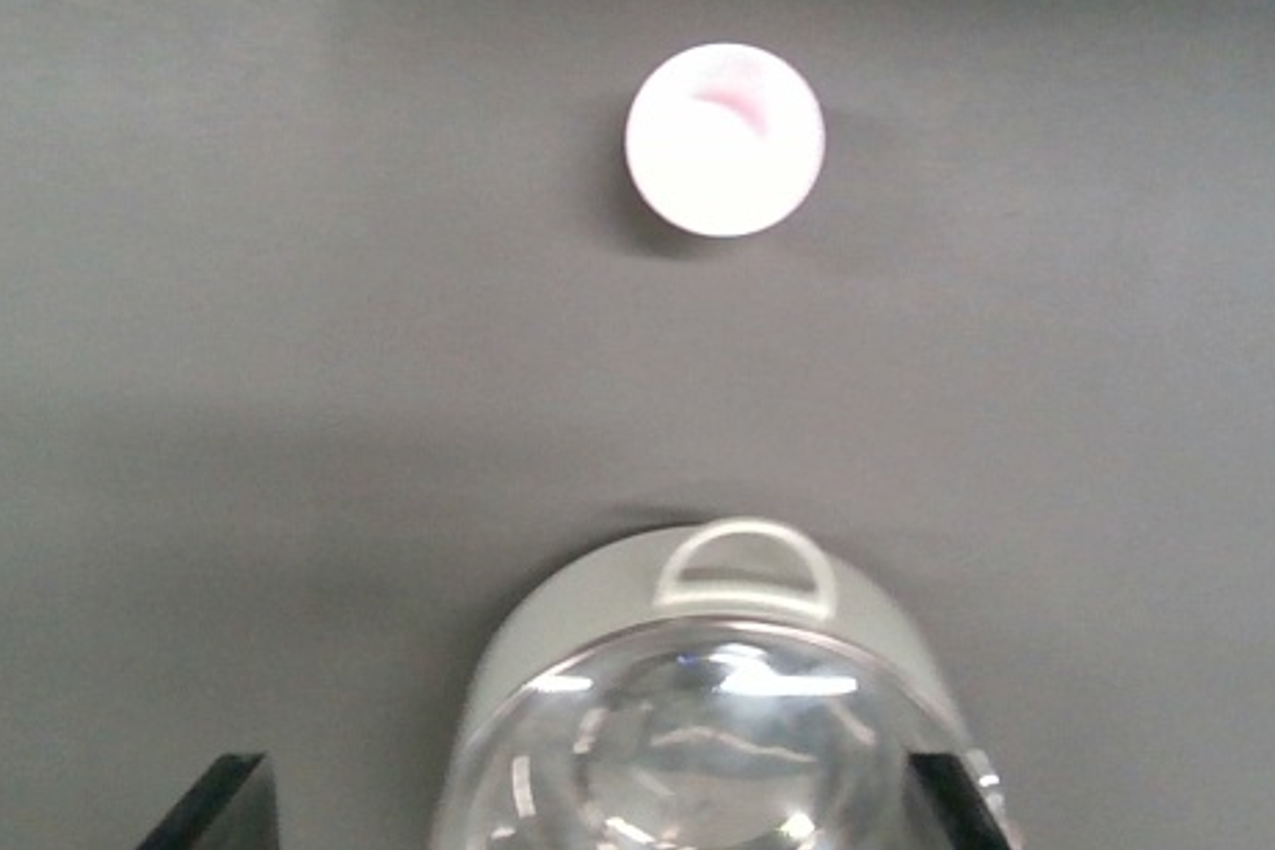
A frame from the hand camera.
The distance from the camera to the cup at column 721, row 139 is 51.1cm.
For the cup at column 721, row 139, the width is 8.7cm.
